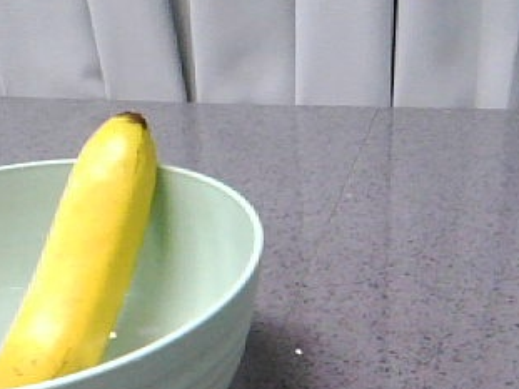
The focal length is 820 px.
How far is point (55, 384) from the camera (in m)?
0.25
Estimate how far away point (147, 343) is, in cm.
40.8
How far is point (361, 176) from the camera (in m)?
0.61
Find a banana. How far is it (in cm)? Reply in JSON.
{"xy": [74, 296], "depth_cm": 35.2}
